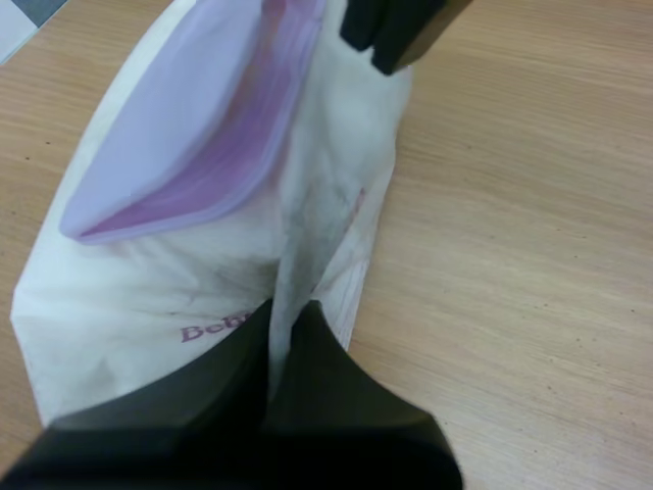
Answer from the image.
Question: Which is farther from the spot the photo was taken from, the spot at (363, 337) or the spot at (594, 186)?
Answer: the spot at (594, 186)

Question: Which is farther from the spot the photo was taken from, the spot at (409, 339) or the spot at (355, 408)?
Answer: the spot at (409, 339)

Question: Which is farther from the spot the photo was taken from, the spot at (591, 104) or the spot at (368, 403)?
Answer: the spot at (591, 104)

